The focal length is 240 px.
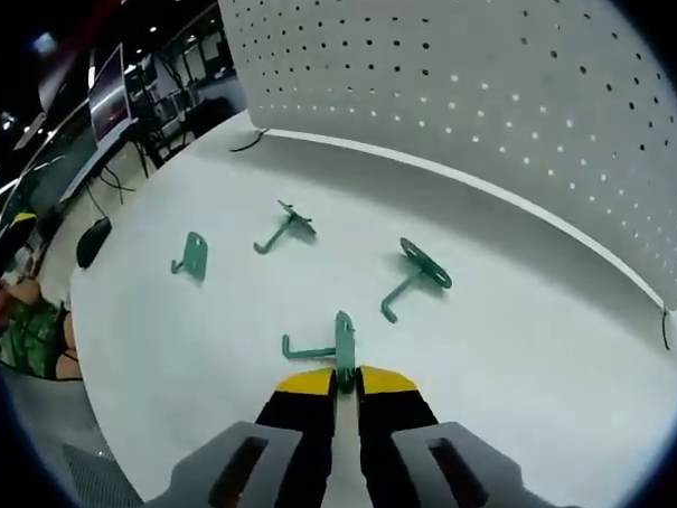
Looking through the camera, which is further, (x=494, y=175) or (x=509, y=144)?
(x=494, y=175)

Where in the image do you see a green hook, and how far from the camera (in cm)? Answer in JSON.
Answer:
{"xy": [345, 348], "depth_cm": 11.8}

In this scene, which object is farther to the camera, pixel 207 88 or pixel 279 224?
pixel 207 88

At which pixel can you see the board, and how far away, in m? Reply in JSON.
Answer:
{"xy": [282, 227], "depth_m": 0.186}

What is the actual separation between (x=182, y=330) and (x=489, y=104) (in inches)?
11.76

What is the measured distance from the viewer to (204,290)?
0.165m

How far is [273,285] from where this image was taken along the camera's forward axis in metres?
0.160

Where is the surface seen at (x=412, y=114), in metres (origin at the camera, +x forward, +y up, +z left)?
(0.185, 0.130, -0.068)

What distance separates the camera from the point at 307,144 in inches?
10.95

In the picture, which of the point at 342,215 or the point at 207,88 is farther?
the point at 207,88

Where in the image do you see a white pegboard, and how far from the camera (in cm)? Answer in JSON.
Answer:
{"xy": [520, 103], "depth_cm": 11.3}

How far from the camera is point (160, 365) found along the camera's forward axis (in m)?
0.128

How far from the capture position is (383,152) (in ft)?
0.799

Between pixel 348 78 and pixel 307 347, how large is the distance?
238 mm

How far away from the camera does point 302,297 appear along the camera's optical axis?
0.152 m

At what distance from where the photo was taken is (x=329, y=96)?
0.218 metres

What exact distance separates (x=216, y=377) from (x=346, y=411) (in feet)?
0.279

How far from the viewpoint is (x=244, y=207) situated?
217mm

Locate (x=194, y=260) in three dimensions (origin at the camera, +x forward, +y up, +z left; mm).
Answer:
(166, -5, 117)

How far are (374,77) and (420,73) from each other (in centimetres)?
4.5

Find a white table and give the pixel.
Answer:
[566, 361]
